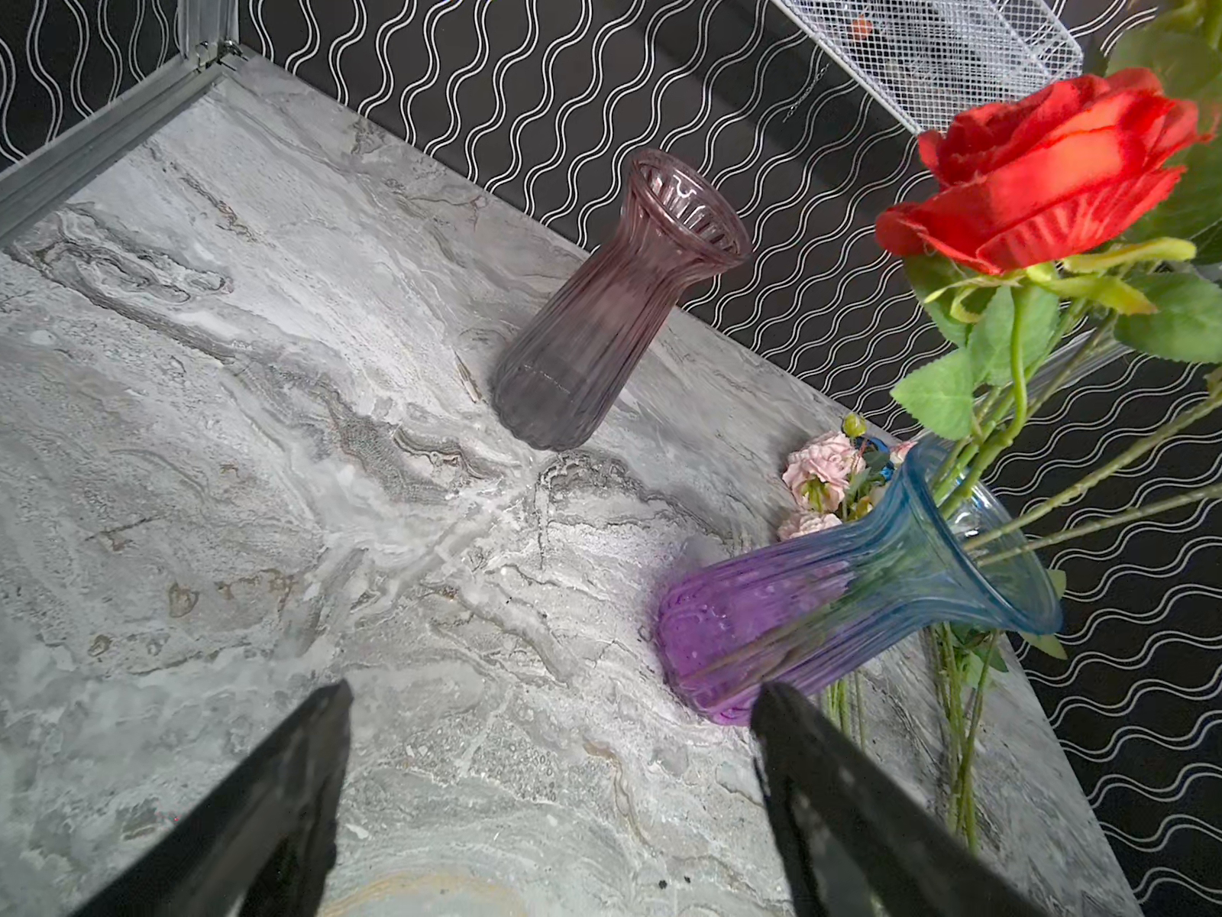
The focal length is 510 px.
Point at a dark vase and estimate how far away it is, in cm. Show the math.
Pixel: (561, 374)
Opposite edges: (502, 421), (710, 184)
Size in the image = sqrt((710 - 502)^2 + (421 - 184)^2) = 315 px
Physical size ≈ 22.7 cm
Depth = focal length * physical size / size in the image = 510 * 22.7 / 315 = 36.8 cm
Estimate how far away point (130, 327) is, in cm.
32.5
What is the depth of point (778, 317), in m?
0.766
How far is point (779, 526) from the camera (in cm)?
57.0
